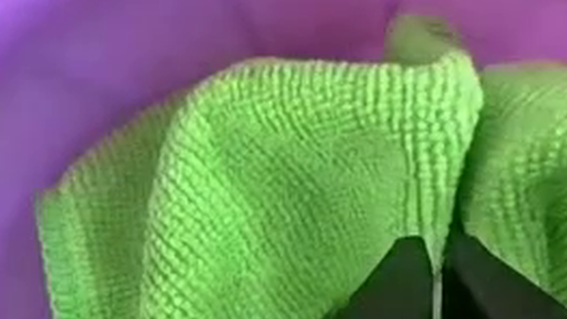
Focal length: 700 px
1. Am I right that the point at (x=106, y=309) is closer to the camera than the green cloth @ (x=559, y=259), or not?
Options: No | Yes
No
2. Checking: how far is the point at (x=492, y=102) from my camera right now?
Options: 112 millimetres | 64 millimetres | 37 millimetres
112 millimetres
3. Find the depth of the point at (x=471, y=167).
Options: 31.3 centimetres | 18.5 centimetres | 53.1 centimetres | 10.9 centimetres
10.9 centimetres
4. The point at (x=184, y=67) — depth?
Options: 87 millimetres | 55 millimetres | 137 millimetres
137 millimetres
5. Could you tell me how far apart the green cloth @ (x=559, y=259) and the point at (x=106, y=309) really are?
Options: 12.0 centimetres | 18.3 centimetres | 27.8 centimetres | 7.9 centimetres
7.9 centimetres
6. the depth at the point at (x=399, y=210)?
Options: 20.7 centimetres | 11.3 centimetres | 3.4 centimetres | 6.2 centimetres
11.3 centimetres
